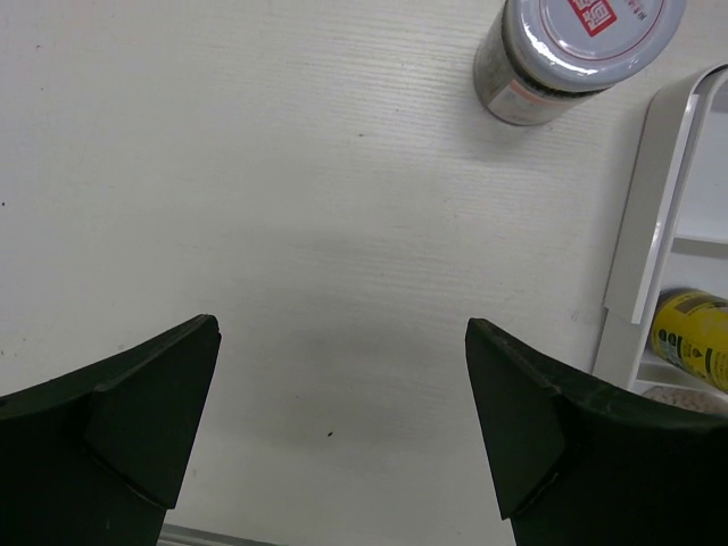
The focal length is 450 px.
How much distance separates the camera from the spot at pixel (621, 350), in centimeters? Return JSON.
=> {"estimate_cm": 24.9}
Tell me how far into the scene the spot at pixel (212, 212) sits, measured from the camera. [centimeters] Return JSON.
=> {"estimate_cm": 28.8}
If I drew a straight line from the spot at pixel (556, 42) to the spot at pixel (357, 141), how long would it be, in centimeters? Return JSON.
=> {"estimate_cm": 12.8}
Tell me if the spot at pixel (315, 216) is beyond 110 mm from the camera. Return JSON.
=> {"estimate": true}
